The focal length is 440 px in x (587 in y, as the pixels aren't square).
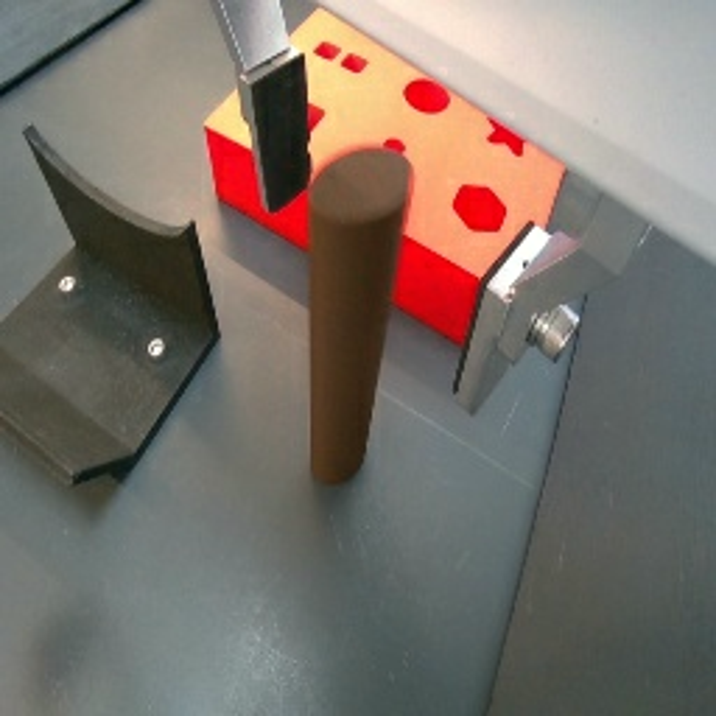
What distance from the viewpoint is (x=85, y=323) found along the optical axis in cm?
27.5

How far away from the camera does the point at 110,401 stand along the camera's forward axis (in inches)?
9.96

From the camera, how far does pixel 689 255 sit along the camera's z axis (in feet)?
0.874

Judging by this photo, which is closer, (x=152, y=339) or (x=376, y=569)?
(x=376, y=569)

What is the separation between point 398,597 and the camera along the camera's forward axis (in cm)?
22.3

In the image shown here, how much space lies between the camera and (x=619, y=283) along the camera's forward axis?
11.54 inches

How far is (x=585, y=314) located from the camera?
0.298m

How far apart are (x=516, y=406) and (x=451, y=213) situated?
0.327ft

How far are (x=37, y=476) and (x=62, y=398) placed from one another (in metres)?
0.034

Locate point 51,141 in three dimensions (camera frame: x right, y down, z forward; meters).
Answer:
(-0.247, -0.135, 0.358)

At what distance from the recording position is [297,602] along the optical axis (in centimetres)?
21.9

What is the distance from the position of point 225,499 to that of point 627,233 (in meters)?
0.212

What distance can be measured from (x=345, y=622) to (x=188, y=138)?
0.314m

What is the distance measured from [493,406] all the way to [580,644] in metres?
0.112

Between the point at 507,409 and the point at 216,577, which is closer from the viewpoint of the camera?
the point at 216,577

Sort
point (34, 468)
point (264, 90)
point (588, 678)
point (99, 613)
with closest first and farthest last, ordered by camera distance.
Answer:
point (264, 90)
point (588, 678)
point (99, 613)
point (34, 468)

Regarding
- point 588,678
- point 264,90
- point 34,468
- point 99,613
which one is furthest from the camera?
point 34,468

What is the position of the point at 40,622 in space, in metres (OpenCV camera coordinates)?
(-0.149, 0.096, 0.209)

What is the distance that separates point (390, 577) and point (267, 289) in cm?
16.4

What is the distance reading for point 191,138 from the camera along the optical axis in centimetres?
36.9

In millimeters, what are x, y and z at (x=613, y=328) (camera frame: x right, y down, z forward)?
(167, -14, 273)

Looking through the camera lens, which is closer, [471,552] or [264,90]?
[264,90]

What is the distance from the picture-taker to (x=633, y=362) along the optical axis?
249 mm
